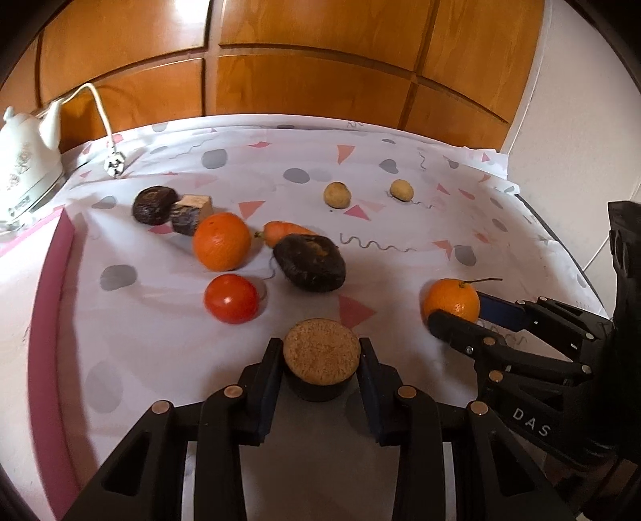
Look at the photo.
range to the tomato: 0.121 metres
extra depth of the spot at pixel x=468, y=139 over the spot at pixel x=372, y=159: 0.168 metres
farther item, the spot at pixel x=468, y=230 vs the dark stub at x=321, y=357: the spot at pixel x=468, y=230
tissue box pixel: not in the image
